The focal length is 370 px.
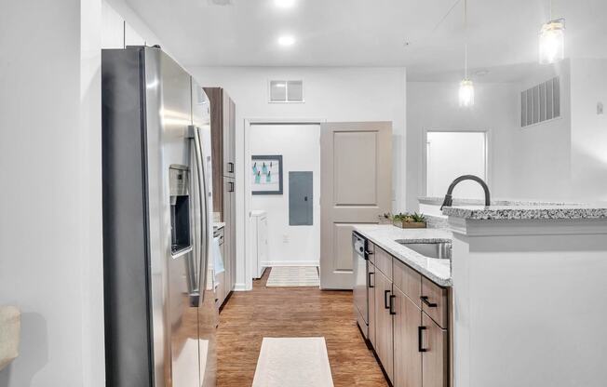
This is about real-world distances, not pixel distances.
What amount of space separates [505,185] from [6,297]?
6.00m

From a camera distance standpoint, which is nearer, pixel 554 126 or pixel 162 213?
pixel 162 213

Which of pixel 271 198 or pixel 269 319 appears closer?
pixel 269 319

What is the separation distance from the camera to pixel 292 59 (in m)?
4.47

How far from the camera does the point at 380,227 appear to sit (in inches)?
129

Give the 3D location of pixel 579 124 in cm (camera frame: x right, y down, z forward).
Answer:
(348, -88, 462)

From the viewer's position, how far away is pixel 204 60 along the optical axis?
14.9 feet

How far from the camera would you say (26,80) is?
1.27 metres

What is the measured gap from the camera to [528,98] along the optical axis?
211 inches

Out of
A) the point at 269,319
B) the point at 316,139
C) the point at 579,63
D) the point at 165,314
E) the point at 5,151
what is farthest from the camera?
the point at 316,139

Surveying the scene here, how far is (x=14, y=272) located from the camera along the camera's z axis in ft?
4.20

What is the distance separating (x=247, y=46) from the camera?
4090mm

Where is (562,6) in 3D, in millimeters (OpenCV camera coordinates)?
(2323, -1681, 3281)

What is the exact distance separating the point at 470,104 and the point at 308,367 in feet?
7.82

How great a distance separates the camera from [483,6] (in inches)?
125

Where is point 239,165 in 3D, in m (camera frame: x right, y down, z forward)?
(-0.81, -0.36, 4.68)

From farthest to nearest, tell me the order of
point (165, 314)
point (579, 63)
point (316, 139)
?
point (316, 139) > point (579, 63) > point (165, 314)

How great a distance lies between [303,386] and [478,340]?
4.68 ft

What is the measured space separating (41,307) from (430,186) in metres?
6.48

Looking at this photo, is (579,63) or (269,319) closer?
(269,319)

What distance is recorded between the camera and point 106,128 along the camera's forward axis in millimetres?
1445

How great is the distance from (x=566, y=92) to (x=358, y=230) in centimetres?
365

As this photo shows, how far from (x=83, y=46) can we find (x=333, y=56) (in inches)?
137
